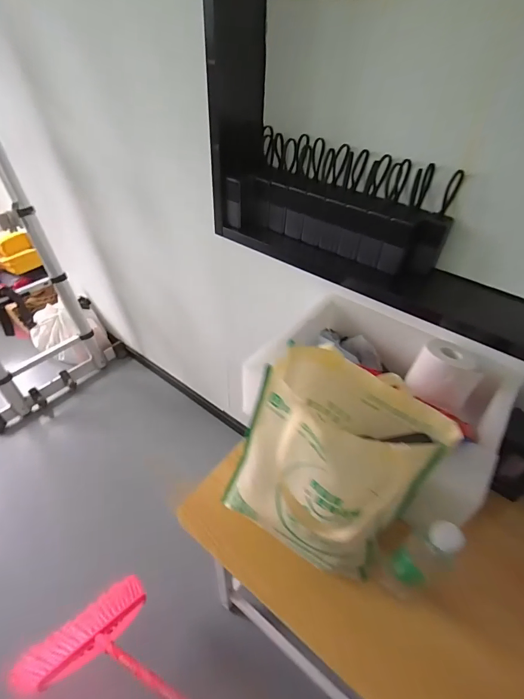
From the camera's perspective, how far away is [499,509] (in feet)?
2.190

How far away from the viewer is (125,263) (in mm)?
1384

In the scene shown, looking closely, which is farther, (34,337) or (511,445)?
(34,337)

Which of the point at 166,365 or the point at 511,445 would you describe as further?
the point at 166,365

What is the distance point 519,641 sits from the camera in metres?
0.579

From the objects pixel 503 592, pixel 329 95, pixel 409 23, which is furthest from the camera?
pixel 329 95

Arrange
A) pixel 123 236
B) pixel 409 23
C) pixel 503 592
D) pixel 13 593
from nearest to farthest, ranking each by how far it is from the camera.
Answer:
pixel 503 592, pixel 409 23, pixel 123 236, pixel 13 593

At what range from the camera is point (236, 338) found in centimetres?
122.3

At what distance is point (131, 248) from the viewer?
4.316ft

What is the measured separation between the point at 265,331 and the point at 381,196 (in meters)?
0.490

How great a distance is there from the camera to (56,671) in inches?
31.68

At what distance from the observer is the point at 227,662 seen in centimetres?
88.4

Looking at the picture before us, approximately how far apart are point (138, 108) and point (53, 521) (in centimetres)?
172.0

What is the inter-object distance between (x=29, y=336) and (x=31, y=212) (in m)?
0.610

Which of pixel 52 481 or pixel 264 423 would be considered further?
pixel 52 481

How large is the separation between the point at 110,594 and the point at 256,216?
42.69 inches

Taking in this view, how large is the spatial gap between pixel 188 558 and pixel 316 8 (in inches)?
54.09

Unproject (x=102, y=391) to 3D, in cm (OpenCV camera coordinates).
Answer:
(-77.6, 20.2, 175.5)

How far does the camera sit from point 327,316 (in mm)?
869

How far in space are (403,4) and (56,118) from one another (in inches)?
41.31

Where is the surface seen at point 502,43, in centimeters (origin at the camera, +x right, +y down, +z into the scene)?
(42.2, -53.6, 63.4)

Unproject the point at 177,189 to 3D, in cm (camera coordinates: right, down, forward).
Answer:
(-25.7, -48.7, 110.1)

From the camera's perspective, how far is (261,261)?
1.031m
